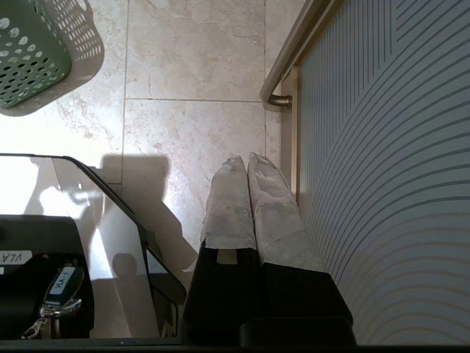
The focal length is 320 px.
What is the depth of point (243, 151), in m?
0.736
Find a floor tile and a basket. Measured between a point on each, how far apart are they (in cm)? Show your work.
Floor tile: pixel (196, 39), depth ~ 74.6 cm
Basket: pixel (0, 58), depth ~ 52.3 cm
Gap in the image plane ~ 33.7 cm
Depth gap = 74.6 - 52.3 = 22.3 cm
Distance = sqrt(gap in the image plane**2 + depth gap**2) = sqrt(33.7**2 + 22.3**2) = 40.4 cm
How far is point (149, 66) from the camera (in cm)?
73.8
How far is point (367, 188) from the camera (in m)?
0.354
